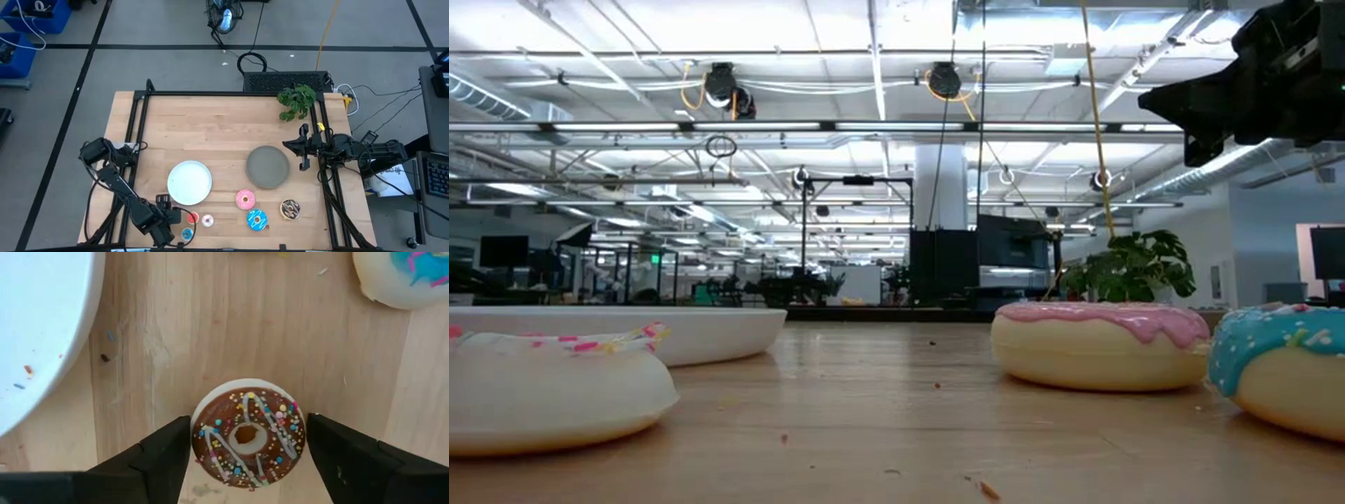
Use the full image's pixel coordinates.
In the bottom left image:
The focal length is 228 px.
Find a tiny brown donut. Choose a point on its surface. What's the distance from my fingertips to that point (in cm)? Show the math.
Where the fingertips would meet: pixel (247, 419), depth ≈ 11.0 cm
Tiny brown donut: pixel (249, 435), depth ≈ 9.9 cm
Forward = object depth - fingertip depth = 9.9 - 11.0 = -1.1 cm
Right of the fingertips ≈ 0.0 cm
Down from the fingertips ≈ 0.5 cm
Total distance = √(forward² + right² + down²) = √((-1.1)² + 0.0² + 0.5²) = 1.2 cm
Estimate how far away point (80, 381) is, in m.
0.109
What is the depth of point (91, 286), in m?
0.080
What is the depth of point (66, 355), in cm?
8.7
